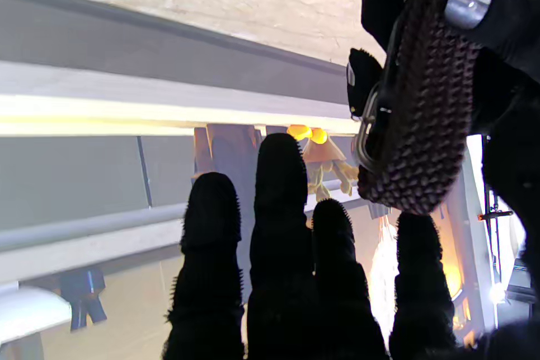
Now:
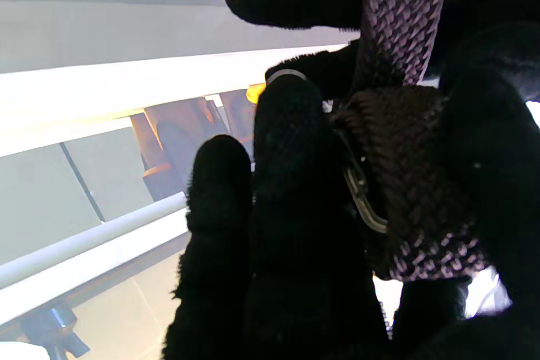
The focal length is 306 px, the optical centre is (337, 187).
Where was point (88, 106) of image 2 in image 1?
[165, 112]
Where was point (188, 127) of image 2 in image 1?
[235, 146]
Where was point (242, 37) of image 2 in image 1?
[295, 86]
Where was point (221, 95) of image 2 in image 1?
[267, 127]
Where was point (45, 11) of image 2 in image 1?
[155, 37]
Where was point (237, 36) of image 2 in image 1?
[291, 84]
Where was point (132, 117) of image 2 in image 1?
[195, 129]
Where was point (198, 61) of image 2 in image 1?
[255, 97]
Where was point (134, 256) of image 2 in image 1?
[165, 243]
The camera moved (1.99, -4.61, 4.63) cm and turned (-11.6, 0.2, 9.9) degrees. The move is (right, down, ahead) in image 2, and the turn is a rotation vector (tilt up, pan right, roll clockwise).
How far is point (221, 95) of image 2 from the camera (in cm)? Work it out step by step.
Same point in image 1: (267, 127)
Lens distortion: small
Without the rotation = (267, 127) rotated by (11.6, -0.2, -9.9) degrees = (246, 74)
Shift in x = 246 - 221 = 25 px
Pixels from centre = 246 - 337 = -91 px
Depth = (focal length · move right - pixels from centre · move ahead) / shift = (306 · 1.99 - (-91) · 4.63) / 25 = (608.94 - (-421.33)) / 25 = 1030.27 / 25 = 41.2 cm
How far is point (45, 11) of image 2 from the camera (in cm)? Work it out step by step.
Same point in image 1: (155, 37)
Lens distortion: too large to triangulate
Depth ≈ 28.9 cm
